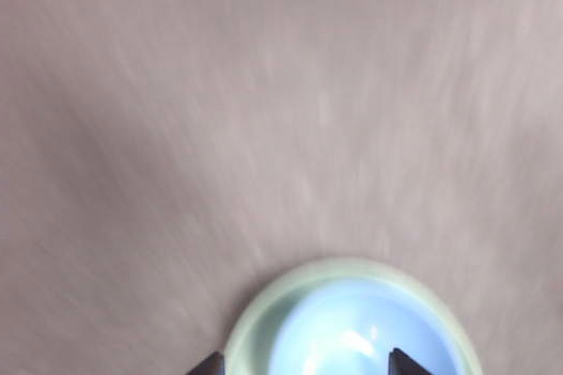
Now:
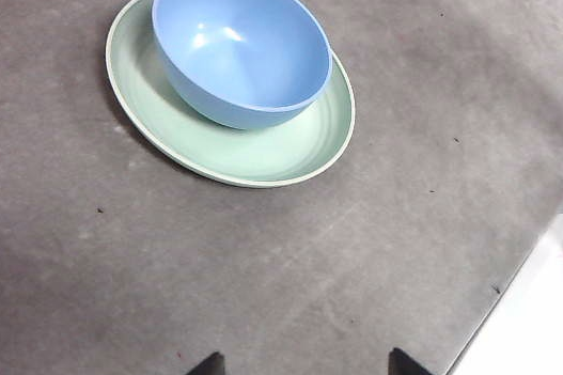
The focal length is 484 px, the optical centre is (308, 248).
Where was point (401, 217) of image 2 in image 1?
out of view
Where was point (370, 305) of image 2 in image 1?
out of view
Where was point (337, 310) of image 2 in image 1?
out of view
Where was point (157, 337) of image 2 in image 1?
out of view
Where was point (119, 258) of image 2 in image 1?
out of view
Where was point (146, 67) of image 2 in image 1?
[258, 374]
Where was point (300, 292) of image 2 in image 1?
out of view
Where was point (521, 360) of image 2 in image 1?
out of view
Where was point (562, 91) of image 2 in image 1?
out of view
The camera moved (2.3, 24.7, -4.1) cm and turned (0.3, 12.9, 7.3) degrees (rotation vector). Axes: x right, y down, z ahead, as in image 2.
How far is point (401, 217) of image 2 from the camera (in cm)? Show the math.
Same point in image 1: out of view, so can't triangulate
Depth ≈ 42.6 cm
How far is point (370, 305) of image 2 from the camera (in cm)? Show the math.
Same point in image 1: out of view, so can't triangulate
Depth ≈ 37.6 cm
